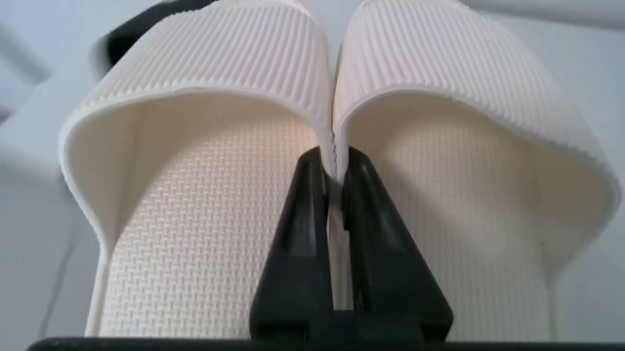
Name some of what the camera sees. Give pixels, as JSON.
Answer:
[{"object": "white slippers", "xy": [195, 244]}]

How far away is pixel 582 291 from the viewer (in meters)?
0.20

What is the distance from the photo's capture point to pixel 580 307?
0.639 ft

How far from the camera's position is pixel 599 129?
0.789 feet
